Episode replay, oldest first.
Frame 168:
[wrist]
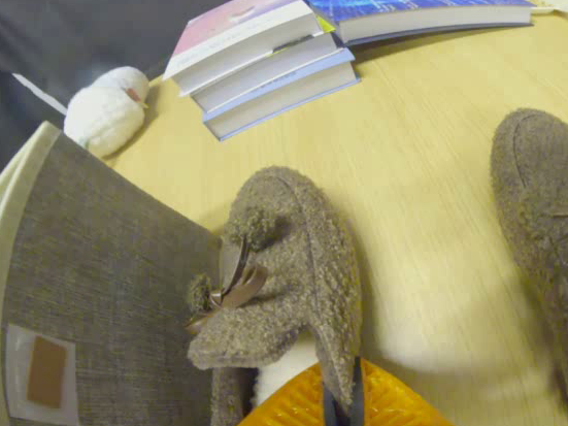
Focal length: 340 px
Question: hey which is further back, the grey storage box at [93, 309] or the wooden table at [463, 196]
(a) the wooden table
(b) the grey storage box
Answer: a

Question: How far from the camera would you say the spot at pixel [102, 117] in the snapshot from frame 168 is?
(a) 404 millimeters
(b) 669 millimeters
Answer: a

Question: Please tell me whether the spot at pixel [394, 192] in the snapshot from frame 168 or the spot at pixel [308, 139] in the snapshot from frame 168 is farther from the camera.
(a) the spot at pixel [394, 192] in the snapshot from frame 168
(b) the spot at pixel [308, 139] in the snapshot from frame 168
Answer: b

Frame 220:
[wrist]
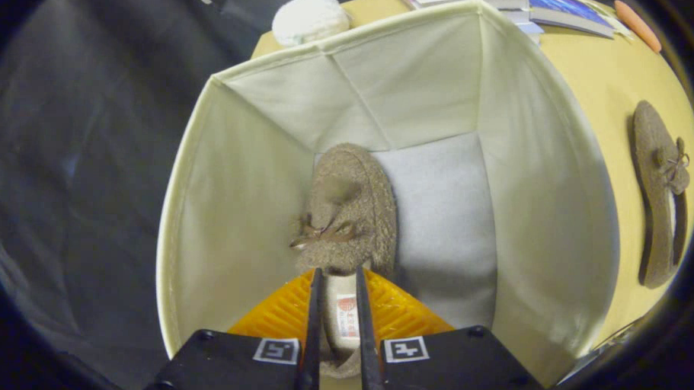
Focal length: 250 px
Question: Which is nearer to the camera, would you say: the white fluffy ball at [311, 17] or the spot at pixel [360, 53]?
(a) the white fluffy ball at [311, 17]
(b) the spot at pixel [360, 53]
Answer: b

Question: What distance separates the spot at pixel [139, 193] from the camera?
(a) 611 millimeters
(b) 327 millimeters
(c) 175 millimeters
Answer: b

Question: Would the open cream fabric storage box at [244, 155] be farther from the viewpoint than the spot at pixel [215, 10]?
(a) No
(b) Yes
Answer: a

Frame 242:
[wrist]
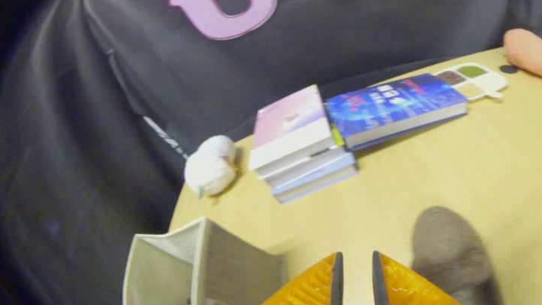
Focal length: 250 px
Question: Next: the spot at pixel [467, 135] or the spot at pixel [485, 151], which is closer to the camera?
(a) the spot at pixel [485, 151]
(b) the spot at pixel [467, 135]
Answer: a

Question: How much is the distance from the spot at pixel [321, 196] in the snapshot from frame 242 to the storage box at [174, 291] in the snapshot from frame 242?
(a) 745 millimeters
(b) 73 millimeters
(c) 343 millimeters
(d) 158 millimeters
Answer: c

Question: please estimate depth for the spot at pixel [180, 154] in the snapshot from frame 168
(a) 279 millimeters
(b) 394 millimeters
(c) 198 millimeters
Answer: b

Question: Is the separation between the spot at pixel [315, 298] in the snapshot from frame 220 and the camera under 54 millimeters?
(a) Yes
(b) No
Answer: b

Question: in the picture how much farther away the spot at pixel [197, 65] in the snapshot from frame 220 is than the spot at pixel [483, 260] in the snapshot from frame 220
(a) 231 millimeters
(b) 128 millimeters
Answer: a

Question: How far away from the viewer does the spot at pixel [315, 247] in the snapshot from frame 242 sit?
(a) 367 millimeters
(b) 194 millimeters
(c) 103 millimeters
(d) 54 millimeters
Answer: a

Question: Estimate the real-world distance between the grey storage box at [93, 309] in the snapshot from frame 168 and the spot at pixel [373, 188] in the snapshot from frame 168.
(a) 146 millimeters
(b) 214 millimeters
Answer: b

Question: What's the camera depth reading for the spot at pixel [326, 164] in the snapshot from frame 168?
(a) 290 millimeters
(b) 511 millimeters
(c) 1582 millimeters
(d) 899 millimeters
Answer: a

